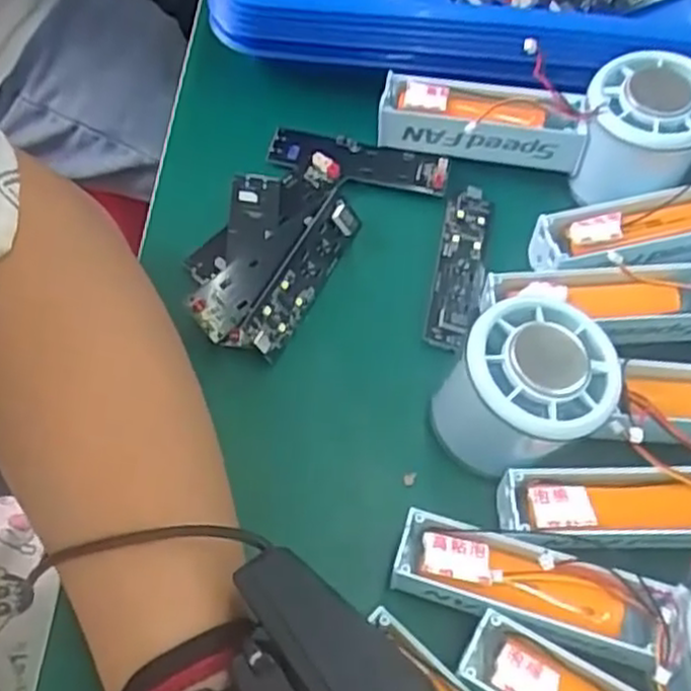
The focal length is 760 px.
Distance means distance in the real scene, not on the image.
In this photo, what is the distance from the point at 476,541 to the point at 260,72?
263 mm

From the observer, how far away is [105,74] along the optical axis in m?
0.625

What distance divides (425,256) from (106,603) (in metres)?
0.210

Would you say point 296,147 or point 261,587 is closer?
point 261,587

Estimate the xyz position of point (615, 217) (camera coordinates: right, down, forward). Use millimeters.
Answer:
(120, -57, 352)

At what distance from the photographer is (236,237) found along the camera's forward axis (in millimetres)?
358

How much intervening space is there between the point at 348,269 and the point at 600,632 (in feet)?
0.615

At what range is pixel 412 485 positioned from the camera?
31.5cm

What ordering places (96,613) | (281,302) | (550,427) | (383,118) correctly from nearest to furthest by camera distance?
(96,613) < (550,427) < (281,302) < (383,118)

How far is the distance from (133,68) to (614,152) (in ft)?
1.367

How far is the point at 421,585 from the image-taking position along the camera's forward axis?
10.85 inches

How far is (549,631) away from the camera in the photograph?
26.5cm

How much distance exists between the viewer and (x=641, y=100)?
0.351 m

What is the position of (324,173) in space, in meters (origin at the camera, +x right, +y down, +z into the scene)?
(-0.011, -0.084, 0.376)

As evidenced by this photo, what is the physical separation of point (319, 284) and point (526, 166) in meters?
0.121

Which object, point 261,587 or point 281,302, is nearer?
point 261,587

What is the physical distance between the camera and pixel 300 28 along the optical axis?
0.368 metres

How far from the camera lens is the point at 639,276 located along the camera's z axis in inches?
13.31

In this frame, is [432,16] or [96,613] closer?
[96,613]

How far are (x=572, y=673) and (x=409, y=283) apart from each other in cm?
17.6

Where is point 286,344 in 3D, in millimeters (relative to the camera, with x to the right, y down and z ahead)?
(-27, 0, 339)

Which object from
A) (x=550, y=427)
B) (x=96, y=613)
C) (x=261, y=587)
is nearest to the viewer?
(x=261, y=587)

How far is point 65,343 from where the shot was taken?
0.867ft
